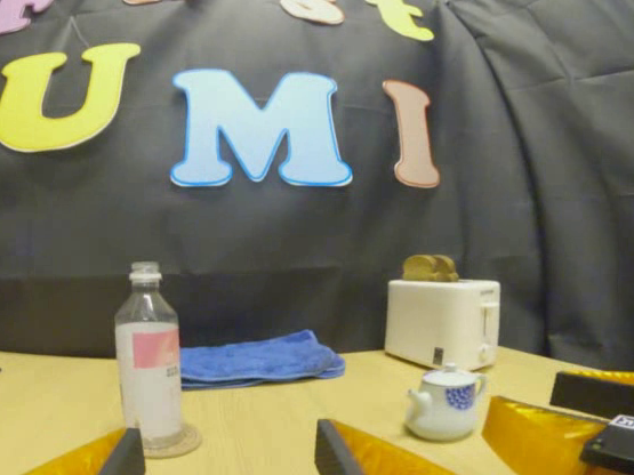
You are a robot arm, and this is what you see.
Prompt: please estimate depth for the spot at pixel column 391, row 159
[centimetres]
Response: 88 centimetres, roughly.

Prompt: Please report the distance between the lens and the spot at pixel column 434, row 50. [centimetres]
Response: Estimated at 101 centimetres.

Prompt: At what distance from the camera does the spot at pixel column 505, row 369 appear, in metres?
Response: 0.58 metres.

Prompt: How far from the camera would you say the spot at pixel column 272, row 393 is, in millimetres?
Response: The camera is 516 millimetres from the spot at pixel column 272, row 393.

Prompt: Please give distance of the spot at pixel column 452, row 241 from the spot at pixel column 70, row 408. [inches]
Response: approx 36 inches

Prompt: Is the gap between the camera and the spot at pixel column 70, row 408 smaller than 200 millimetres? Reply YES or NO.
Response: NO

